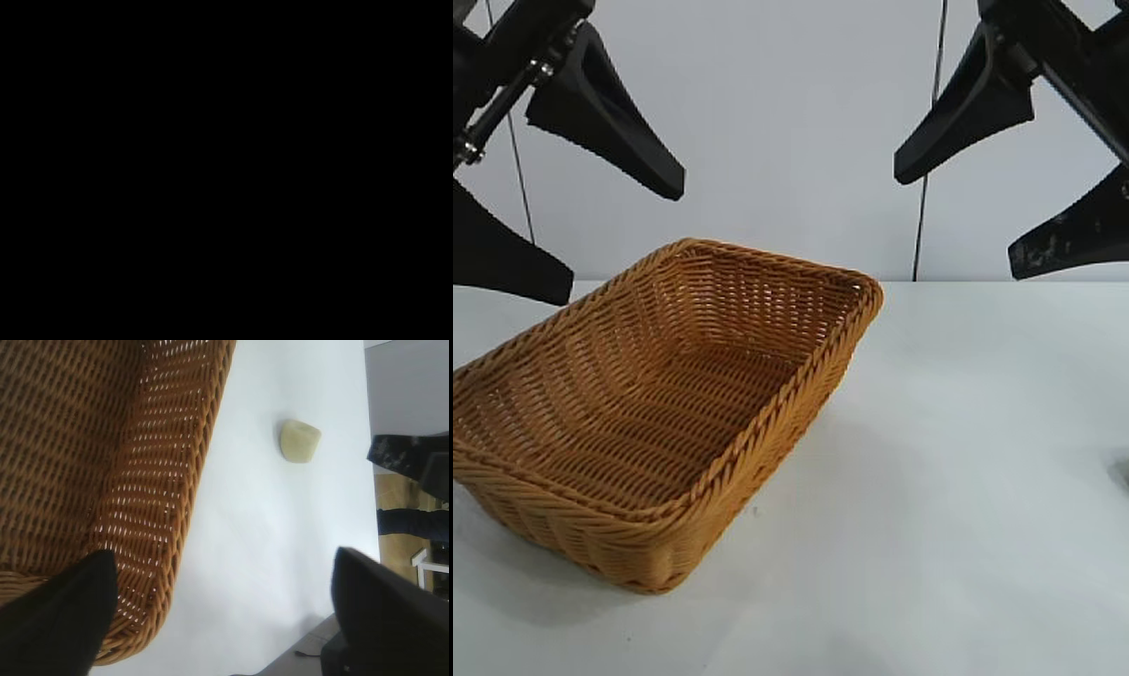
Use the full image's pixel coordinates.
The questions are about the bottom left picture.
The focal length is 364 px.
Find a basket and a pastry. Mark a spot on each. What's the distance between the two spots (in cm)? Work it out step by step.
Basket: pixel (169, 516), depth: about 24.9 cm
Pastry: pixel (299, 441), depth: about 47.8 cm
Difference in the image plane: about 15.9 cm
Depth difference = 47.8 - 24.9 = 22.9 cm
Straight-line distance = sqrt(difference in the image plane^2 + depth difference^2) = sqrt(15.9^2 + 22.9^2) = 27.9 cm
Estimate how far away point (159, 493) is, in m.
0.261
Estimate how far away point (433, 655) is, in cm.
7.0
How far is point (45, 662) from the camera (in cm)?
7.8
